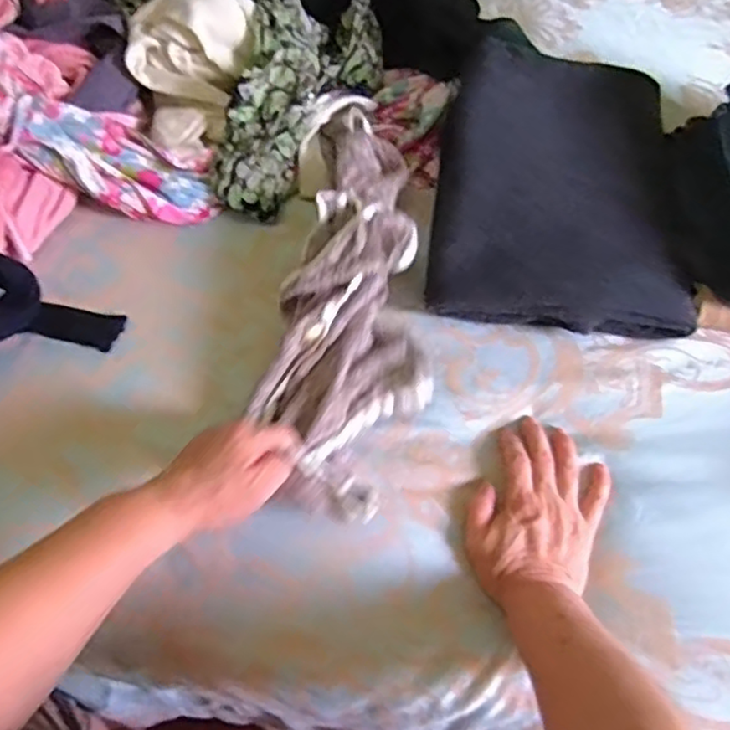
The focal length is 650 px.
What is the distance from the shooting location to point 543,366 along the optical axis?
0.636 m

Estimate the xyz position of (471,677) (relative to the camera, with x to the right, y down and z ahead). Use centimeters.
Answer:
(8.6, 25.1, 52.3)

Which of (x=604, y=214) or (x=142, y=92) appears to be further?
(x=142, y=92)

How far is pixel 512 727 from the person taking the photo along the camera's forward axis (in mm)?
531

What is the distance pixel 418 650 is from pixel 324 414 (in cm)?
20.7

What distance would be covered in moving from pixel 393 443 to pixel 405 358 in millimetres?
83

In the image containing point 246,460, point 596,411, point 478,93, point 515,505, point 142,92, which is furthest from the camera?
point 142,92

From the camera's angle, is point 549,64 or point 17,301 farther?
point 549,64

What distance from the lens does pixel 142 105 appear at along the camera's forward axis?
0.789 metres

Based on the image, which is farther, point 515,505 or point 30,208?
point 30,208

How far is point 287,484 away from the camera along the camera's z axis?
51.5 centimetres

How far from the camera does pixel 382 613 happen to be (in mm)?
539

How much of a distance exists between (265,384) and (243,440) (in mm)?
100

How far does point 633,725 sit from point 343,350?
36.3 centimetres

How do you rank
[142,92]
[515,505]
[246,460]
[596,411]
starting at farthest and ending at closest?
1. [142,92]
2. [596,411]
3. [515,505]
4. [246,460]

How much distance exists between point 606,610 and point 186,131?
65.9cm

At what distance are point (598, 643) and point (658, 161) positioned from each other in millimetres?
517

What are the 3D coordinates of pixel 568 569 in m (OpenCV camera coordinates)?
(0.169, 0.171, 0.544)

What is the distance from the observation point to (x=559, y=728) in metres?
0.405

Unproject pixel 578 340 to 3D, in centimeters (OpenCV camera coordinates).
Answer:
(21.2, -2.5, 65.0)

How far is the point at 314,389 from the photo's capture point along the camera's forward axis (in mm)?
580

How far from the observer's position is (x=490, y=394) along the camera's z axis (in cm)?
62.4

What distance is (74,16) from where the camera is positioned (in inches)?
31.00
